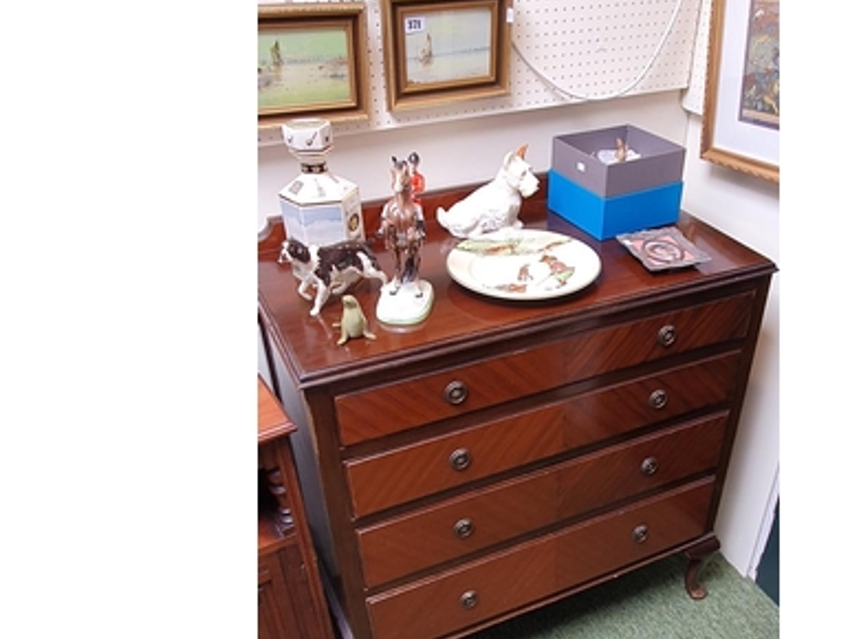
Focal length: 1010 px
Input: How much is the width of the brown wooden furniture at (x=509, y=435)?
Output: Probably around 2.8 feet.
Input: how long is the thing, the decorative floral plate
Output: 0.8 feet or so.
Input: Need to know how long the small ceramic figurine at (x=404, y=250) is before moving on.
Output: Estimated 0.9 feet.
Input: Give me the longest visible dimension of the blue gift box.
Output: Looks like 0.8 feet.
